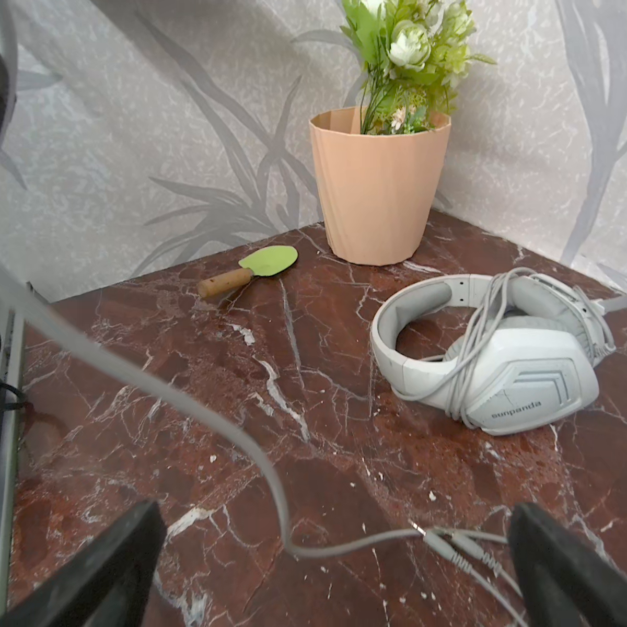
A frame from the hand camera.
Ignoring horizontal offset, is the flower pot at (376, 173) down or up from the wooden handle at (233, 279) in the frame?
up

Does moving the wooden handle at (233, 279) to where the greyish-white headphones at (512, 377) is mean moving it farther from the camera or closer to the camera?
closer

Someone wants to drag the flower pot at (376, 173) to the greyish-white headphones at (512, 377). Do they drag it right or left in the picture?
right

